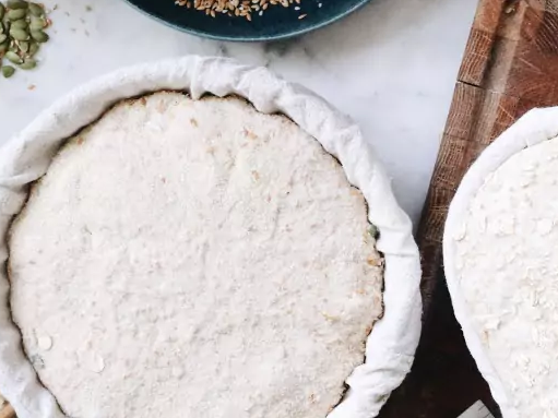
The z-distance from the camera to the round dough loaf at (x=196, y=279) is 72.8cm.
